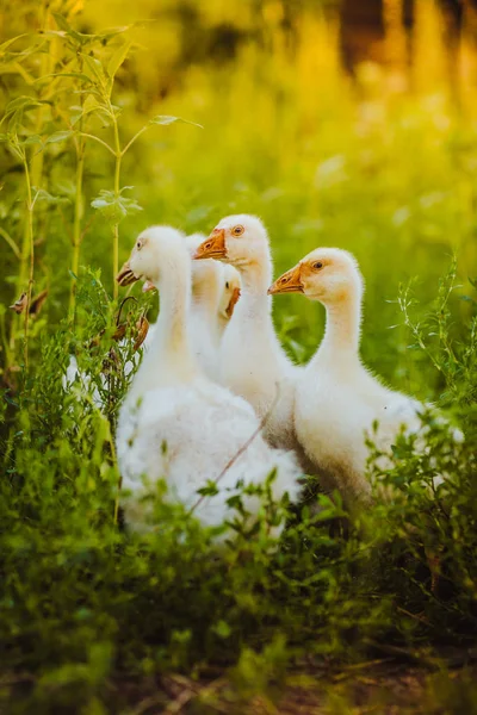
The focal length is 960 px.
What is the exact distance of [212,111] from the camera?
289 inches

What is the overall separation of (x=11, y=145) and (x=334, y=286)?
1115mm

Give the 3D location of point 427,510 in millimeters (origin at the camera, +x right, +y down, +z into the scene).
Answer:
(517, 419, 2615)

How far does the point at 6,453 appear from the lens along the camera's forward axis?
2797 mm

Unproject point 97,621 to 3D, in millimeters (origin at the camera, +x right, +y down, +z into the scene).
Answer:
(-308, 576, 2082)

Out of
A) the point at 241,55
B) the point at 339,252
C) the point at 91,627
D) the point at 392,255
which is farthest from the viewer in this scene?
the point at 241,55

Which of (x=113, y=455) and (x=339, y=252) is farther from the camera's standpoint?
(x=339, y=252)

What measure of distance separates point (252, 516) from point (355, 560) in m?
0.39

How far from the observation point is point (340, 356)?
9.93ft

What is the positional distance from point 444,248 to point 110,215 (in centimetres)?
381

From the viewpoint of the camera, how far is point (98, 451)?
7.64ft

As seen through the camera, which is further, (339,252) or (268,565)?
(339,252)

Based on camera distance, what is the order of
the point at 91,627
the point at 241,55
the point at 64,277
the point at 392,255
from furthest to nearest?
1. the point at 241,55
2. the point at 392,255
3. the point at 64,277
4. the point at 91,627

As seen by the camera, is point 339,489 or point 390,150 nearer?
point 339,489

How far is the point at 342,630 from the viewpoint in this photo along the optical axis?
8.17ft

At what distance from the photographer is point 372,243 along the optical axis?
6.09 metres

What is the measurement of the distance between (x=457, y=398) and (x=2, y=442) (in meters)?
1.47

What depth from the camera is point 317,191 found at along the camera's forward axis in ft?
20.0

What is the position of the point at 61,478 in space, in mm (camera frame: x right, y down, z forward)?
(-516, 353, 2783)

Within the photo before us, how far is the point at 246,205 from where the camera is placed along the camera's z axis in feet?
18.4

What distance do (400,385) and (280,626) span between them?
2.20m

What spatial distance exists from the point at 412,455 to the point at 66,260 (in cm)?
263

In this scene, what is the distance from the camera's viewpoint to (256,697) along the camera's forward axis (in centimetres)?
212
